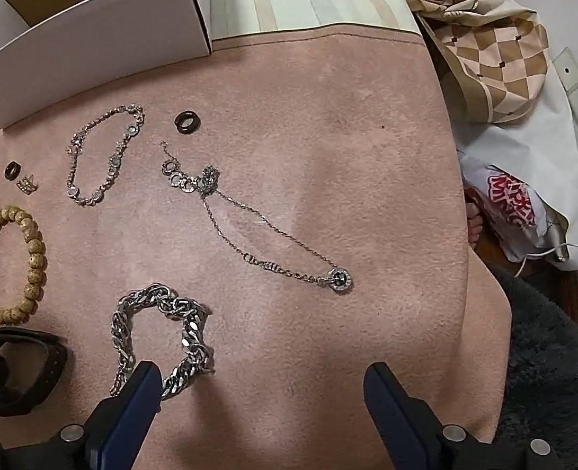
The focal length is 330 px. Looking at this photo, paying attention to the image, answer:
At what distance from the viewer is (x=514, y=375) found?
5.83 inches

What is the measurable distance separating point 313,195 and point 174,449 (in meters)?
0.141

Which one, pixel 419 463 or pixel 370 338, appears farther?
pixel 370 338

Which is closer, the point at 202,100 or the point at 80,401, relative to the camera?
the point at 80,401

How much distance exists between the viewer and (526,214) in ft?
1.431

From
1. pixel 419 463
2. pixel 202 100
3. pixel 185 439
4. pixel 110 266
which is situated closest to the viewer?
pixel 419 463

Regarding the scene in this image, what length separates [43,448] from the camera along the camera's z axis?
0.162 feet

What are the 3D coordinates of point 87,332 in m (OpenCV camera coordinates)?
(-0.103, 0.047, 0.139)

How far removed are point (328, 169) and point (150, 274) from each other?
0.331 ft

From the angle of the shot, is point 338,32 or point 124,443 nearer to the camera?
point 124,443

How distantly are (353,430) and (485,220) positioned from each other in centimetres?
57.0

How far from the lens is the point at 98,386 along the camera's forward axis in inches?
5.20

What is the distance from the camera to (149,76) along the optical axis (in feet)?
0.578

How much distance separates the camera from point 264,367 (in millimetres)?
136

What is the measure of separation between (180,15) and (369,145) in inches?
4.90

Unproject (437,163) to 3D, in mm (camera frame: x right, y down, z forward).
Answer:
(81, -41, 162)

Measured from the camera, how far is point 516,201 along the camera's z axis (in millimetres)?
434

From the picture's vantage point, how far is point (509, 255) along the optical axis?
0.560 metres

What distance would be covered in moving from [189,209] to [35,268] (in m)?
0.100

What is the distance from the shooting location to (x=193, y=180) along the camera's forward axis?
15.7 cm

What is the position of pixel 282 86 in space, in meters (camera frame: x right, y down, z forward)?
(-0.002, -0.084, 0.172)

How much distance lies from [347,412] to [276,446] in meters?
0.036

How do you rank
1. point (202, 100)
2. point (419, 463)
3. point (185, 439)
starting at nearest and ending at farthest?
1. point (419, 463)
2. point (185, 439)
3. point (202, 100)
